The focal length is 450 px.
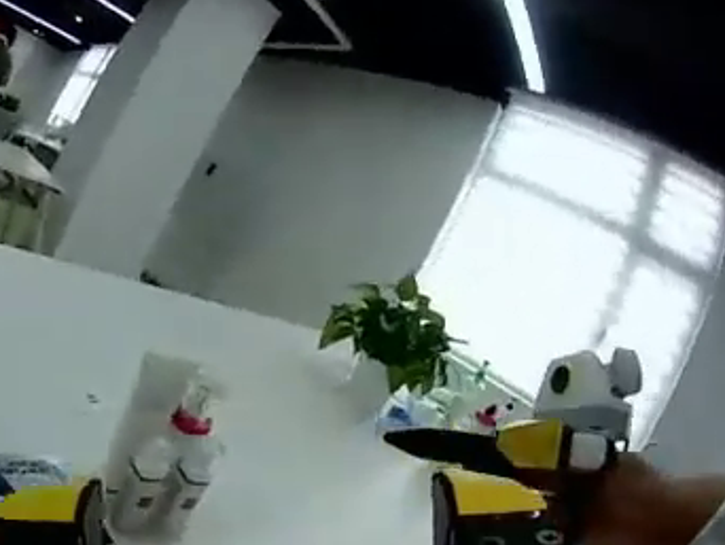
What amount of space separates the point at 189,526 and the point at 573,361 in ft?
1.328

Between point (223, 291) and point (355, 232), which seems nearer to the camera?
point (355, 232)

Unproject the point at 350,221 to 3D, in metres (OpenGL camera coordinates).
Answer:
(-0.075, 0.343, -3.041)

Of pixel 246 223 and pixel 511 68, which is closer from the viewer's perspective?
pixel 511 68

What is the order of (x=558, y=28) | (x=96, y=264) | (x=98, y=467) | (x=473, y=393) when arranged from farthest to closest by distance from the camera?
(x=96, y=264) → (x=558, y=28) → (x=473, y=393) → (x=98, y=467)

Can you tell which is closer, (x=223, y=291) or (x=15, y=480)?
(x=15, y=480)

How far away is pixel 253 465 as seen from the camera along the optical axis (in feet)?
1.968

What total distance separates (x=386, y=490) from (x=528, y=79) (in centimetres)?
240.1

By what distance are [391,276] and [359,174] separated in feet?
2.554

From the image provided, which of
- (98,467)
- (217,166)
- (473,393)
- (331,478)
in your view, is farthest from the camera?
(217,166)

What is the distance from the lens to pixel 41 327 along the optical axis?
582 millimetres

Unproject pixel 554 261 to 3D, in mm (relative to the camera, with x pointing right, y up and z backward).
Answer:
(1161, 63, -2517)

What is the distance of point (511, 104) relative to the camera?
2.840m

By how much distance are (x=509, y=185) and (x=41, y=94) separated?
5465 mm

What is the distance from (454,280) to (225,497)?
7.783ft

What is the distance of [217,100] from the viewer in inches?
108.99

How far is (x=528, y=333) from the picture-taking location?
8.127 feet

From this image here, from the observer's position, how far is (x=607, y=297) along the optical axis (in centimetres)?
233.8

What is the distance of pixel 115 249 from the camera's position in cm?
261.4

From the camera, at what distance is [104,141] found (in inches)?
90.15

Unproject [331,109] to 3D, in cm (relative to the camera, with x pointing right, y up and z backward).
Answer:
(-20.2, 127.3, -334.6)

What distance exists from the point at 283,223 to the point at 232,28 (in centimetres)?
145.8

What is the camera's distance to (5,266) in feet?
2.277
